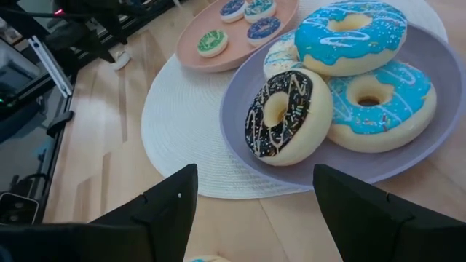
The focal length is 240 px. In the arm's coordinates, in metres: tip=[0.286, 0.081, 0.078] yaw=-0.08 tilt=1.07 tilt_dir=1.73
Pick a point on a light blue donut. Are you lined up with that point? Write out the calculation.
Light blue donut: pixel (371, 120)
Spot straight below the gripper: (295, 227)
Gap right in the picture ≈ 0.068 m
Gap up in the picture ≈ 0.055 m
Picture right, in the arm's axes = (cos(yaw), sin(yaw)) = (cos(-0.08), sin(-0.08)) = (0.997, -0.080)
Picture up, in the arm's axes = (-sin(yaw), cos(yaw)) = (0.080, 0.997)
Move = gap right * picture right + gap up * picture up = 0.068 * (0.997, -0.080) + 0.055 * (0.080, 0.997) = (0.072, 0.049) m
Target = tip + move = (0.286, 0.081) + (0.072, 0.049) = (0.358, 0.130) m
Distance to move = sqrt(0.072^2 + 0.049^2) = 0.087 m
Lined up (within 0.02 m)? 0.087 >= 0.02, so no
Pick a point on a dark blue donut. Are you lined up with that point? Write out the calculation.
Dark blue donut: pixel (264, 28)
Spot straight below the gripper: (295, 227)
Gap right in the picture ≈ 0.002 m
Gap up in the picture ≈ 0.248 m
Picture right, in the arm's axes = (cos(yaw), sin(yaw)) = (cos(-0.08), sin(-0.08)) = (0.997, -0.080)
Picture up, in the arm's axes = (-sin(yaw), cos(yaw)) = (0.080, 0.997)
Move = gap right * picture right + gap up * picture up = 0.002 * (0.997, -0.080) + 0.248 * (0.080, 0.997) = (0.022, 0.247) m
Target = tip + move = (0.286, 0.081) + (0.022, 0.247) = (0.308, 0.328) m
Distance to move = sqrt(0.022^2 + 0.247^2) = 0.248 m
Lined up (within 0.02 m)? 0.248 >= 0.02, so no
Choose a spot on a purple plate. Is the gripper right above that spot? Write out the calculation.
Purple plate: pixel (426, 52)
Spot straight below the gripper: (295, 227)
Gap right in the picture ≈ 0.131 m
Gap up in the picture ≈ 0.120 m
Picture right, in the arm's axes = (cos(yaw), sin(yaw)) = (cos(-0.08), sin(-0.08)) = (0.997, -0.080)
Picture up, in the arm's axes = (-sin(yaw), cos(yaw)) = (0.080, 0.997)
Move = gap right * picture right + gap up * picture up = 0.131 * (0.997, -0.080) + 0.120 * (0.080, 0.997) = (0.140, 0.109) m
Target = tip + move = (0.286, 0.081) + (0.140, 0.109) = (0.426, 0.190) m
Distance to move = sqrt(0.140^2 + 0.109^2) = 0.177 m
Lined up (within 0.02 m)? 0.177 >= 0.02, so no
